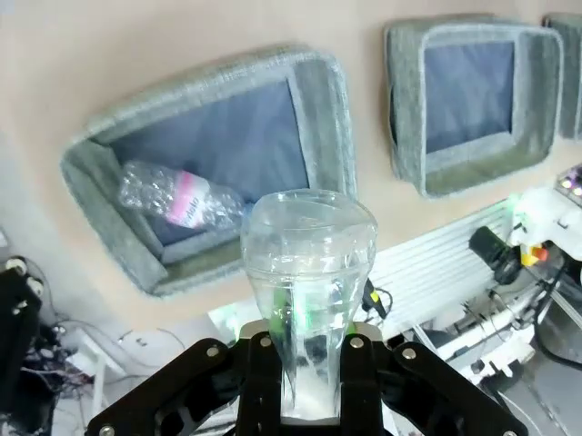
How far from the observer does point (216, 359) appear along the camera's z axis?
3.94 inches

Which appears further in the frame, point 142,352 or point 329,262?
point 142,352

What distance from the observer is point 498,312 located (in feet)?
3.196

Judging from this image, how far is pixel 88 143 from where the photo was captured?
302 millimetres

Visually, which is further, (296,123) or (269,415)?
(296,123)

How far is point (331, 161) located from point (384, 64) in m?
0.141

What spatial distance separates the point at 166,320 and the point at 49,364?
1.952 meters

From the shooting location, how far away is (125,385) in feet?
6.057

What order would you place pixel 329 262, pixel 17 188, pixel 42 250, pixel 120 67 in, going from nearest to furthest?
1. pixel 329 262
2. pixel 120 67
3. pixel 17 188
4. pixel 42 250

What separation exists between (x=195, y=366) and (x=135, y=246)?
1.003 feet

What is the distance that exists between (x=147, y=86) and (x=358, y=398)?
350 mm

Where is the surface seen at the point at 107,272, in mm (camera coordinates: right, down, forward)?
(-268, 74, 421)

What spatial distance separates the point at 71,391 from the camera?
177.6cm

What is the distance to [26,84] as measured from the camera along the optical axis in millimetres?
261

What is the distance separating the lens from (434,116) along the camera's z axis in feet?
1.376

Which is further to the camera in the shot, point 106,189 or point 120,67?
point 106,189

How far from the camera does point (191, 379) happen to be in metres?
0.091

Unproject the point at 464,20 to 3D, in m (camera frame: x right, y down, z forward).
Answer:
(0.220, -0.261, 0.330)

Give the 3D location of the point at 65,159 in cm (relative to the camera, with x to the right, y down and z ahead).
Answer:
(-21.0, -5.7, 24.9)

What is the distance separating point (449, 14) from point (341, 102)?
0.759 feet

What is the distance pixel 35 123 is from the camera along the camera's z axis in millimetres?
287

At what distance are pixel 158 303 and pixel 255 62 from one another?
15.03 inches

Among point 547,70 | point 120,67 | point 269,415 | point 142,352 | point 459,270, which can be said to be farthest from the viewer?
point 142,352
